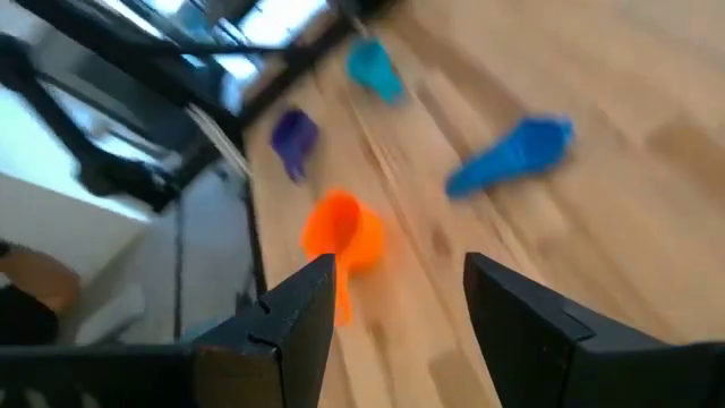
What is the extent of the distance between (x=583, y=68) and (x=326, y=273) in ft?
1.292

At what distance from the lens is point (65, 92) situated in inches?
69.71

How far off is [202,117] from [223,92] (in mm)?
87

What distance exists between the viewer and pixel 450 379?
0.328 meters

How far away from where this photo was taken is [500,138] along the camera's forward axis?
1.297ft

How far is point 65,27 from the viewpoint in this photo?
0.533 metres

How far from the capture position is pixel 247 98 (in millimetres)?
739

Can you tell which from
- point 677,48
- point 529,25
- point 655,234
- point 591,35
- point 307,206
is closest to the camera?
point 655,234

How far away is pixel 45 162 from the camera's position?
257.4cm

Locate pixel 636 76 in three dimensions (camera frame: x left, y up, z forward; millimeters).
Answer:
(-246, 119, 338)

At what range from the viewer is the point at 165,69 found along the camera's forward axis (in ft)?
2.036

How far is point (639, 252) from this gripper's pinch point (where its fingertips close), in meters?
0.266

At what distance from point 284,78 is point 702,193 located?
64.0 cm

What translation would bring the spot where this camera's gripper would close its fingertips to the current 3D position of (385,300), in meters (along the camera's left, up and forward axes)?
(-0.006, -0.086, 0.290)

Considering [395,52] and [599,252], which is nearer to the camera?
[599,252]

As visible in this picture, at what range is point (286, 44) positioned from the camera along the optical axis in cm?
65.5

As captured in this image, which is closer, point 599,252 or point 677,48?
point 599,252

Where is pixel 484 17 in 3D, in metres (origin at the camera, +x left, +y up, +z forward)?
(-0.150, 0.246, 0.480)

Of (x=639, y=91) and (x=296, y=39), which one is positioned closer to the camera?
(x=639, y=91)

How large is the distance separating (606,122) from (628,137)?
0.96 inches

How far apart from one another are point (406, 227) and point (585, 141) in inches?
7.78

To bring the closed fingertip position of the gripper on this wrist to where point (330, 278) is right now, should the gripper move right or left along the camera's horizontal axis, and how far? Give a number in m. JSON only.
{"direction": "left", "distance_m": 0.020}

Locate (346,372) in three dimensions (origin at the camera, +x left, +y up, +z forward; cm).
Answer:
(2.6, -17.9, 39.2)

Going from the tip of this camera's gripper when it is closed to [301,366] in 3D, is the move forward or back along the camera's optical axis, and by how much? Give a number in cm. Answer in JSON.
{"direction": "back", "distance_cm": 3.8}

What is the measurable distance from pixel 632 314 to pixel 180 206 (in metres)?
0.800

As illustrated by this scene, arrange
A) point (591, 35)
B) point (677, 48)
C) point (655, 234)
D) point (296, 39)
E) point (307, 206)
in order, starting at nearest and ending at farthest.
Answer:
point (655, 234)
point (677, 48)
point (591, 35)
point (307, 206)
point (296, 39)

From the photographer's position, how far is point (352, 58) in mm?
561
